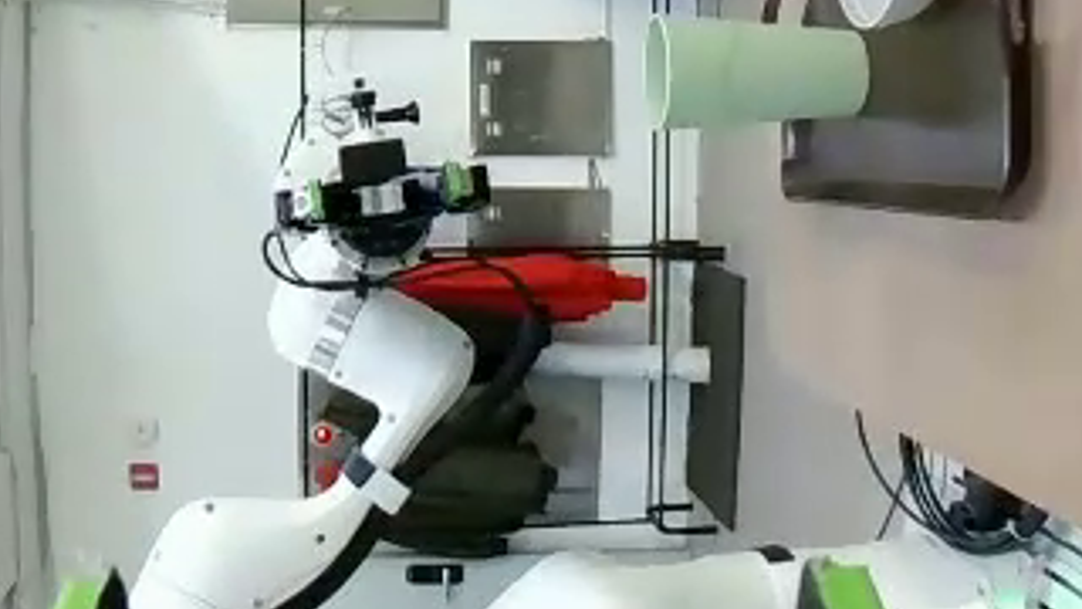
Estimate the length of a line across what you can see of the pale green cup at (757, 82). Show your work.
True span ≈ 6.9 cm
Edge pixels: (757, 25), (757, 120)
Span in pixels = 120 - 25 = 95 px
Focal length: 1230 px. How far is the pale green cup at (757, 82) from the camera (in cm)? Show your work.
Distance from the camera = focal length · true span / span in pixels = 1230 · 6.9 / 95 = 89.3 cm
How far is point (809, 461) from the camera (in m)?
3.27
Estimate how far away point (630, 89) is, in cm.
425.7
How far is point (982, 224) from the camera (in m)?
0.72
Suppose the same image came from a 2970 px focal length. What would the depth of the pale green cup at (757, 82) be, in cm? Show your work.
Distance from the camera = focal length · true span / span in pixels = 2970 · 6.9 / 95 = 215.7 cm
